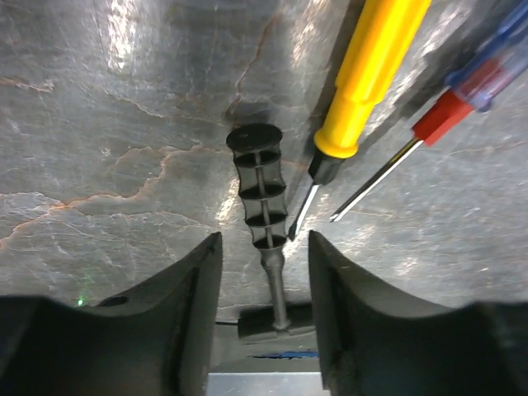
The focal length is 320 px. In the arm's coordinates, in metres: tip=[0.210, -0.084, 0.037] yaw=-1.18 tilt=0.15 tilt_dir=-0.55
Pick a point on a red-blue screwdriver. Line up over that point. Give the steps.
Red-blue screwdriver: at (462, 82)
Going straight down, the gripper lands at: (260, 217)
Gap right in the picture ≈ 0.080 m
Gap up in the picture ≈ 0.063 m
Picture right, in the arm's axes = (cos(yaw), sin(yaw)) = (cos(-1.18), sin(-1.18)) = (0.381, -0.925)
Picture up, in the arm's axes = (-sin(yaw), cos(yaw)) = (0.925, 0.381)
Move = gap right × picture right + gap up × picture up = 0.080 × (0.381, -0.925) + 0.063 × (0.925, 0.381) = (0.089, -0.050) m
New position = tip + move = (0.210, -0.084) + (0.089, -0.050) = (0.299, -0.134) m
Length of the move = √(0.089² + (-0.050)²) = 0.102 m
Lined up before moving (within 0.02 m)? 0.102 ≥ 0.02, so no
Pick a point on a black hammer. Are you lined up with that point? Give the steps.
Black hammer: at (260, 190)
Going straight down, the gripper lands at: (260, 217)
Gap right in the picture ≈ 0.000 m
Gap up in the picture ≈ 0.017 m
Picture right, in the arm's axes = (cos(yaw), sin(yaw)) = (cos(-1.18), sin(-1.18)) = (0.381, -0.925)
Picture up, in the arm's axes = (-sin(yaw), cos(yaw)) = (0.925, 0.381)
Move = gap right × picture right + gap up × picture up = 0.000 × (0.381, -0.925) + 0.017 × (0.925, 0.381) = (0.016, 0.006) m
New position = tip + move = (0.210, -0.084) + (0.016, 0.006) = (0.226, -0.078) m
Length of the move = √(0.016² + 0.006²) = 0.017 m
Lined up (within 0.02 m)? 0.017 < 0.02, so yes
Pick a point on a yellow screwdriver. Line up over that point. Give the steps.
Yellow screwdriver: at (371, 74)
Going straight down, the gripper lands at: (260, 217)
Gap right in the picture ≈ 0.039 m
Gap up in the picture ≈ 0.071 m
Picture right, in the arm's axes = (cos(yaw), sin(yaw)) = (cos(-1.18), sin(-1.18)) = (0.381, -0.925)
Picture up, in the arm's axes = (-sin(yaw), cos(yaw)) = (0.925, 0.381)
Move = gap right × picture right + gap up × picture up = 0.039 × (0.381, -0.925) + 0.071 × (0.925, 0.381) = (0.081, -0.009) m
New position = tip + move = (0.210, -0.084) + (0.081, -0.009) = (0.291, -0.093) m
Length of the move = √(0.081² + (-0.009)²) = 0.081 m
Lined up before moving (within 0.02 m)? 0.081 ≥ 0.02, so no
